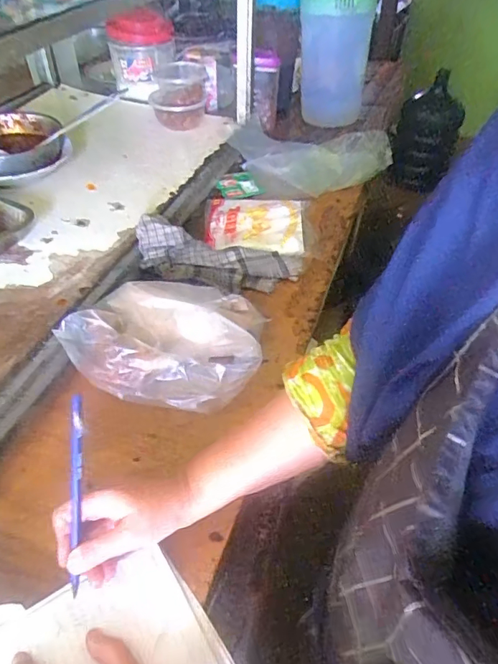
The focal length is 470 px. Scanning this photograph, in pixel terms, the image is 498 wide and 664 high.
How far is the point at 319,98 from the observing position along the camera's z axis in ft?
3.910

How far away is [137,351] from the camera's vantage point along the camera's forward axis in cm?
51.3

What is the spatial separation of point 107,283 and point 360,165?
54.6 centimetres

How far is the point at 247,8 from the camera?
0.797 metres

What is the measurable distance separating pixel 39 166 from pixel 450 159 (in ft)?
6.040

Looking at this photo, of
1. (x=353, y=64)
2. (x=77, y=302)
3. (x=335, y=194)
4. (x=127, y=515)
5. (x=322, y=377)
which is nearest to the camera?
(x=127, y=515)

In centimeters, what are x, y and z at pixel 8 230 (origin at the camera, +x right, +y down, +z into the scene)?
(-33.2, -14.0, 65.4)

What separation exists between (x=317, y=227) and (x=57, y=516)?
1.871 ft

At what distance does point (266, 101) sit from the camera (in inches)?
39.24

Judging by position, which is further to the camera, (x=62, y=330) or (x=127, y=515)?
(x=62, y=330)

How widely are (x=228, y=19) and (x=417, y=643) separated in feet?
4.284

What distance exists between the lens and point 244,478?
0.415 m

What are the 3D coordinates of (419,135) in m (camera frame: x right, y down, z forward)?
(0.696, -0.802, 1.940)

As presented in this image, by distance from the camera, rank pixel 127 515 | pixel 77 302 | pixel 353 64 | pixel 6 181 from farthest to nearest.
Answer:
1. pixel 353 64
2. pixel 6 181
3. pixel 77 302
4. pixel 127 515

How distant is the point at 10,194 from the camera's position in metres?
0.716

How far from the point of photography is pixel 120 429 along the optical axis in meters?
0.518

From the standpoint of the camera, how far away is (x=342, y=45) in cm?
108.1

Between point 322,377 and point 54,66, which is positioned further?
point 54,66

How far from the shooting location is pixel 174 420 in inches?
20.84

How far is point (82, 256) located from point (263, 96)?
56.1 centimetres

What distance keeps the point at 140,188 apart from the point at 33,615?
24.36 inches

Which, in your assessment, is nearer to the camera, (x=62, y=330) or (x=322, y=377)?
(x=322, y=377)

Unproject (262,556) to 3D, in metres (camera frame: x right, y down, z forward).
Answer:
(0.015, 0.248, 0.524)
